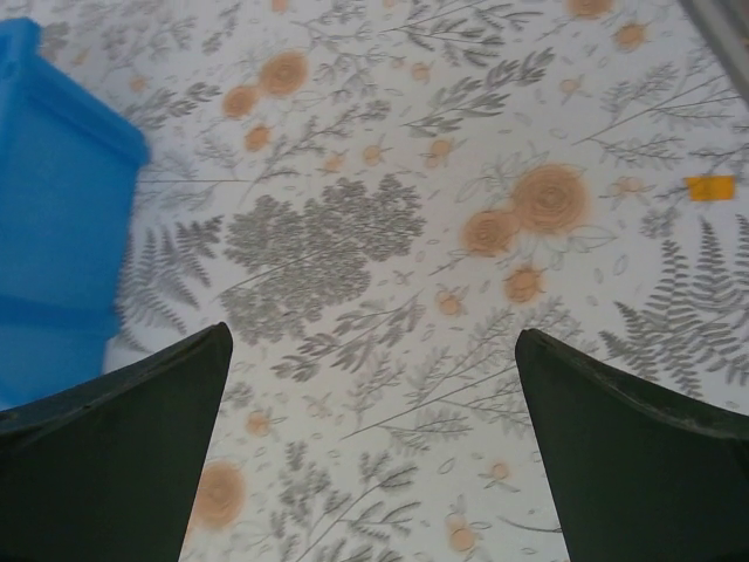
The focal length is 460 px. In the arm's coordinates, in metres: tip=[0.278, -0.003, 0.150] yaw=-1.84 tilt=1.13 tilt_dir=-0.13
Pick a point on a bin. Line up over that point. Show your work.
Bin: pixel (60, 211)
Where the gripper would land: (438, 363)
Gap right in the picture ≈ -0.232 m
Gap up in the picture ≈ 0.096 m
Picture right, in the arm's axes = (cos(yaw), sin(yaw)) = (cos(-1.84), sin(-1.84)) = (-0.266, -0.964)
Picture up, in the arm's axes = (-sin(yaw), cos(yaw)) = (0.964, -0.266)
Move = gap right * picture right + gap up * picture up = -0.232 * (-0.266, -0.964) + 0.096 * (0.964, -0.266) = (0.154, 0.198) m
Target = tip + move = (0.278, -0.003) + (0.154, 0.198) = (0.432, 0.195) m
Distance to move = sqrt(0.154^2 + 0.198^2) = 0.251 m
Lined up before moving (within 0.02 m)? 0.251 >= 0.02, so no
